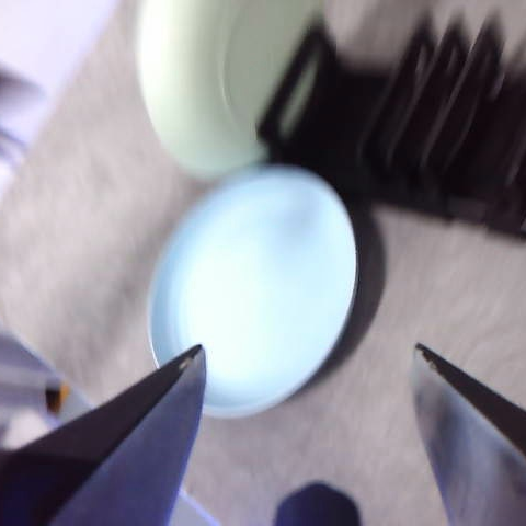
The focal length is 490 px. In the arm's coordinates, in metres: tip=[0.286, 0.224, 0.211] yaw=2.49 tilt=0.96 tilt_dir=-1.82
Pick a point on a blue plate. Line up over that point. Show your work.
Blue plate: at (258, 279)
Going straight down, the gripper lands at: (472, 448)
Error right in the picture ≈ -0.159 m
Error up in the picture ≈ 0.142 m
Picture right, in the arm's axes = (cos(yaw), sin(yaw)) = (cos(2.49), sin(2.49)) = (-0.795, 0.606)
Picture up, in the arm's axes = (-sin(yaw), cos(yaw)) = (-0.606, -0.795)
Move = error right * picture right + error up * picture up = -0.159 * (-0.795, 0.606) + 0.142 * (-0.606, -0.795) = (0.040, -0.209) m
New position = tip + move = (0.286, 0.224) + (0.040, -0.209) = (0.326, 0.015) m
Length of the move = sqrt(0.040^2 + (-0.209)^2) = 0.213 m
Lined up before the move (within 0.02 m)? 0.213 >= 0.02, so no
